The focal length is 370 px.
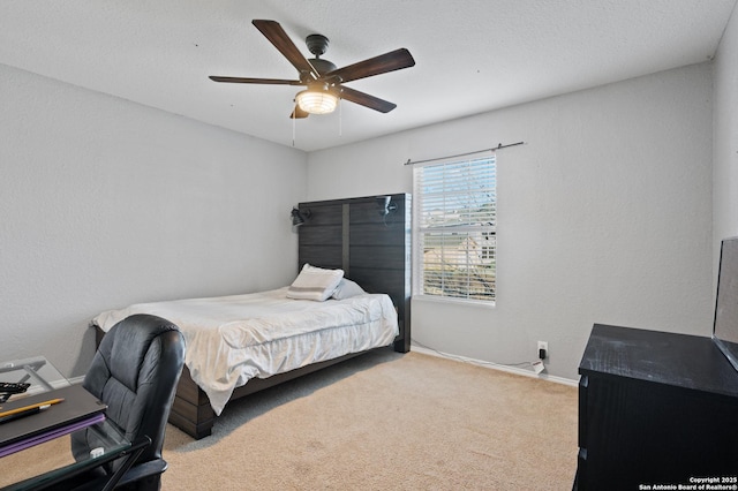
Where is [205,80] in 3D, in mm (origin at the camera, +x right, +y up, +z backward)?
(-1293, 1311, -2936)

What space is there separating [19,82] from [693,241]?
5084mm

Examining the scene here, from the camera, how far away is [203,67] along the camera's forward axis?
8.94 ft

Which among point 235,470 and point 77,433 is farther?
point 235,470

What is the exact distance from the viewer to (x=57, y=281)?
2977 mm

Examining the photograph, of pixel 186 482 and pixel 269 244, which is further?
pixel 269 244

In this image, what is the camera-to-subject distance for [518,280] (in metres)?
3.41

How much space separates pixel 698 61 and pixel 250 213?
13.9ft

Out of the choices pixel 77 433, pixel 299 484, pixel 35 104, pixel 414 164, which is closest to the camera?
pixel 77 433

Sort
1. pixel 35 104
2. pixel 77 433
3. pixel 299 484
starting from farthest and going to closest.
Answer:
pixel 35 104, pixel 299 484, pixel 77 433

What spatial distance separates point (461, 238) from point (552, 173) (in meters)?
1.03

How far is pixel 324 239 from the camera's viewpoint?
4723mm

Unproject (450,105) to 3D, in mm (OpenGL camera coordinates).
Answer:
(757, 1304, -3447)

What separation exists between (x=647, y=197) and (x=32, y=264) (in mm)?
4740

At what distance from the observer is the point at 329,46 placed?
7.96 ft

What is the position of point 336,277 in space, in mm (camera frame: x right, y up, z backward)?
(-349, -337, -3934)

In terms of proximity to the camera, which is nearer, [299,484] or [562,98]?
[299,484]

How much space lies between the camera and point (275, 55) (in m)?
2.55

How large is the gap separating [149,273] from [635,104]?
4404mm

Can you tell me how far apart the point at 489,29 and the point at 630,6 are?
2.41ft

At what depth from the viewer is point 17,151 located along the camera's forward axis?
9.18 ft

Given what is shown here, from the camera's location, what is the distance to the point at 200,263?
3.92 m

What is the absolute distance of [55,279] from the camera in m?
2.97
